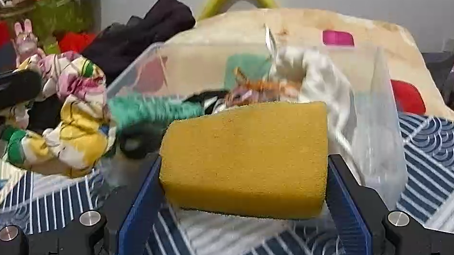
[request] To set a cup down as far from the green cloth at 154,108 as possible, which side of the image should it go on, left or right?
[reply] right
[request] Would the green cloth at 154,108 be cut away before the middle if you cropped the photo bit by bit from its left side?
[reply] yes
